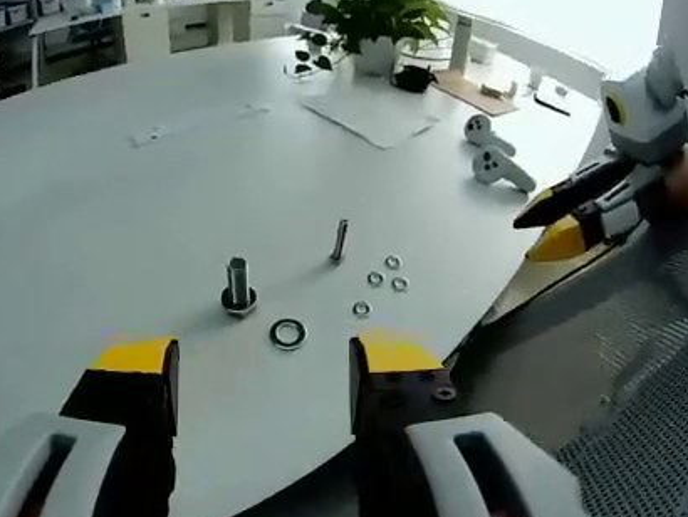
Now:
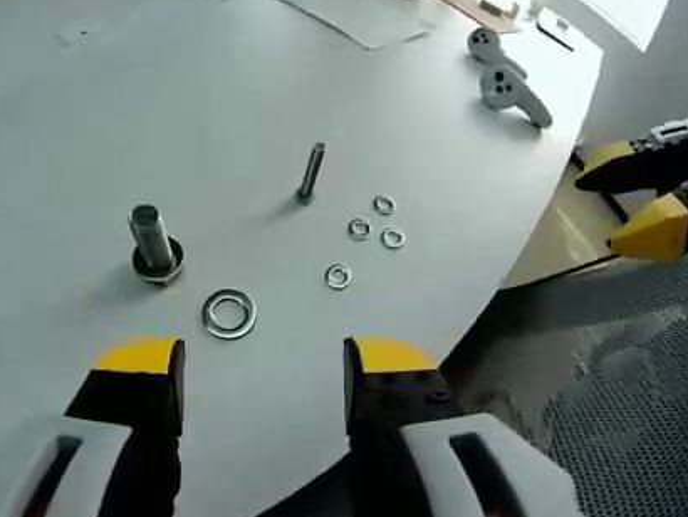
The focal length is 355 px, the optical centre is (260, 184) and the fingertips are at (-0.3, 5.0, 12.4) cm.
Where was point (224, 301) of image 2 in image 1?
[285, 326]
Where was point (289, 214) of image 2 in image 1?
[325, 270]
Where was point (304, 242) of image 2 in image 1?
[336, 288]
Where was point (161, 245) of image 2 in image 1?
[244, 287]
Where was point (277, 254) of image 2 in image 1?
[319, 296]
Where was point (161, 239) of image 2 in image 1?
[245, 282]
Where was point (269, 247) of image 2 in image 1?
[313, 291]
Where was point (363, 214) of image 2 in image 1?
[378, 268]
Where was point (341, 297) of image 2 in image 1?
[365, 323]
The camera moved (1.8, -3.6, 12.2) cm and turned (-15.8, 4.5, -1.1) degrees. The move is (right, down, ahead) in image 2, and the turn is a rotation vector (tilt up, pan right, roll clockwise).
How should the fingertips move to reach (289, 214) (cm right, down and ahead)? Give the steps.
Match in image 1: (325, 270)
Lens distortion: too large to triangulate
Depth ≈ 28.6 cm
Right of the camera = (x − centre x) × depth ÷ focal length = (289 − 260) × 28.6 ÷ 355 = 2.3 cm
Down from the camera = (y − centre y) × depth ÷ focal length = (214 − 184) × 28.6 ÷ 355 = 2.4 cm
Offset = (right, down, depth) − fingertips = (2.3, 2.4, 28.6) − (-0.3, 5.0, 12.4) = (2.6, -2.6, 16.2) cm
Would the fingertips close on that exact spot? no
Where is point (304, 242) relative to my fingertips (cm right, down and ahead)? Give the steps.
Match in image 1: (336, 288)
Lens distortion: too large to triangulate
Depth ≈ 27.0 cm
Right of the camera = (x − centre x) × depth ÷ focal length = (304 − 260) × 27.0 ÷ 355 = 3.3 cm
Down from the camera = (y − centre y) × depth ÷ focal length = (242 − 184) × 27.0 ÷ 355 = 4.4 cm
Offset = (right, down, depth) − fingertips = (3.3, 4.4, 27.0) − (-0.3, 5.0, 12.4) = (3.6, -0.6, 14.6) cm
Would the fingertips close on that exact spot? no
